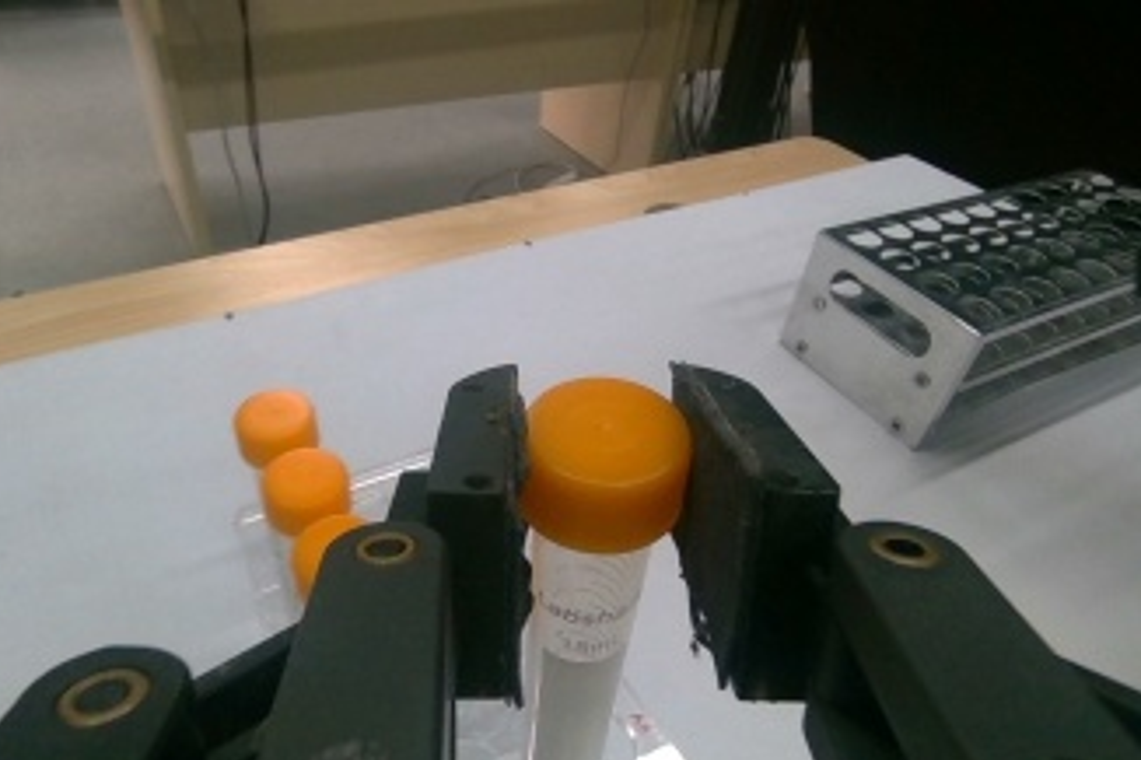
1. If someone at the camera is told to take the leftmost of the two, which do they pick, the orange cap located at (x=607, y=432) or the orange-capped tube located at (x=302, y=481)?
The orange-capped tube.
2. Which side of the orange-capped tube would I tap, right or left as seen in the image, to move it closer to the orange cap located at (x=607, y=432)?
Left.
